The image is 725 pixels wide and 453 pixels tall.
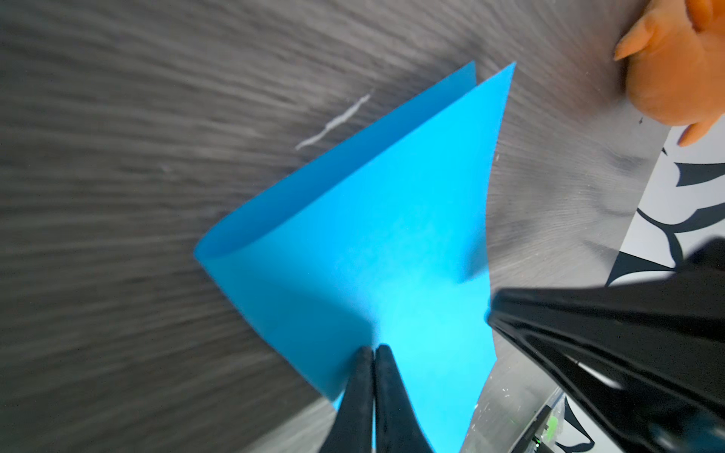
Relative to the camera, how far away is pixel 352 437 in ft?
0.18

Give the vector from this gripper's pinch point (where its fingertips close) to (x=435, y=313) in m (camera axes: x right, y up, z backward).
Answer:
(0.031, 0.009, -0.024)

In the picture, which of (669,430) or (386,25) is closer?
(386,25)

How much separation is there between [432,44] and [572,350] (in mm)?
120

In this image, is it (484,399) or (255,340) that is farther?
(484,399)

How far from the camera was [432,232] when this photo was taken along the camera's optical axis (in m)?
0.10

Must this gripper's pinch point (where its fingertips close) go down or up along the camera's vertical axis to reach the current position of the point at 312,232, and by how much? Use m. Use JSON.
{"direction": "up", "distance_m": 0.047}

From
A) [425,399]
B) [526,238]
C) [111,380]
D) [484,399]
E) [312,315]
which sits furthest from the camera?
[484,399]

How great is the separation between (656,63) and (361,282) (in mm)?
241

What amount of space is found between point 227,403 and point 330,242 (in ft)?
0.16

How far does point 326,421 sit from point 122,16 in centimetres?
11.6

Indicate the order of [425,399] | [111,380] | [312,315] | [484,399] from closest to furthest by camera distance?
[111,380] < [312,315] < [425,399] < [484,399]

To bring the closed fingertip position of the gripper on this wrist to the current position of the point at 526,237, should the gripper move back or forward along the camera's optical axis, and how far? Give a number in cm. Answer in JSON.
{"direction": "forward", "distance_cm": 7.2}

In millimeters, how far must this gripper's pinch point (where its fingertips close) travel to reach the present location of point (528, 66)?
130

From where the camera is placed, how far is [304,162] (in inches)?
2.38

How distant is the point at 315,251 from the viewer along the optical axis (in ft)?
0.22

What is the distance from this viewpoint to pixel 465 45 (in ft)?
0.26

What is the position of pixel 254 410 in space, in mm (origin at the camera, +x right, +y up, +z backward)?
(-33, -52, -73)

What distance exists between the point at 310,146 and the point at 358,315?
0.05 meters

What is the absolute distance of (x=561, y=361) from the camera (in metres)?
0.11

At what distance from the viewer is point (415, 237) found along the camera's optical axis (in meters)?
0.09

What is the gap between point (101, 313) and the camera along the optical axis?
0.150 ft

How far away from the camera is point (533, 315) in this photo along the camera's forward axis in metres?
0.10

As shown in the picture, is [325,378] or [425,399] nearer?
[325,378]

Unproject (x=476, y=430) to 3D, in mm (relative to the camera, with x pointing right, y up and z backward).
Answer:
(96, -181, -229)

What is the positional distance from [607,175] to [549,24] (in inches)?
9.01

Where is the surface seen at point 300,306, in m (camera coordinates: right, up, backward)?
(-0.019, -0.023, -0.070)
